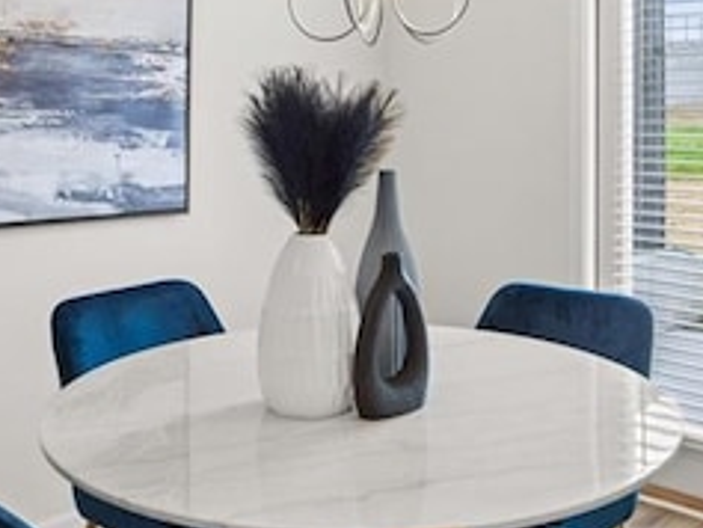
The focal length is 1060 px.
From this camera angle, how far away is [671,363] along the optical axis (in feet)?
11.6

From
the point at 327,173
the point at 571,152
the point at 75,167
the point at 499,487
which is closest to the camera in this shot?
the point at 499,487

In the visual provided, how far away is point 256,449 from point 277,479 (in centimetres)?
14

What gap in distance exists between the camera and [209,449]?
1645mm

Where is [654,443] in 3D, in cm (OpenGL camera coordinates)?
(48, -29, -165)

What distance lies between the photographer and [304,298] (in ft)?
5.78

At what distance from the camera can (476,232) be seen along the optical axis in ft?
13.0

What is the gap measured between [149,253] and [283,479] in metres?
1.95

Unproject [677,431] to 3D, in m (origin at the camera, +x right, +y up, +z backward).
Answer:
(0.54, -0.28, -1.72)

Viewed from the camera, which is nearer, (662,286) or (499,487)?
(499,487)

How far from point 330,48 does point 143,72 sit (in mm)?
927

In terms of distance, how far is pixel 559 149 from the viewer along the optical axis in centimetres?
370

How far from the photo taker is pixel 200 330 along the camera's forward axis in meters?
2.79

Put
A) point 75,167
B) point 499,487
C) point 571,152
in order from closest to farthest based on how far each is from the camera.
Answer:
point 499,487, point 75,167, point 571,152

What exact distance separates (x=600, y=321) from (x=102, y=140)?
1.54 m

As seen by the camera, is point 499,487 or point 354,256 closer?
point 499,487

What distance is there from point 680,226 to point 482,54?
38.0 inches

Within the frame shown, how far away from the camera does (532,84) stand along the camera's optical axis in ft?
12.3

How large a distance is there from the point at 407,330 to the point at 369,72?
2509 millimetres

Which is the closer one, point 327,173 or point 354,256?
point 327,173

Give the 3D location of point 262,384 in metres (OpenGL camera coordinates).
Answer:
(-0.15, -0.21, -1.83)

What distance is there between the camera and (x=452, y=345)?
7.66 feet

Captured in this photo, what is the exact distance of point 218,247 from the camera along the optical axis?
3.56 m
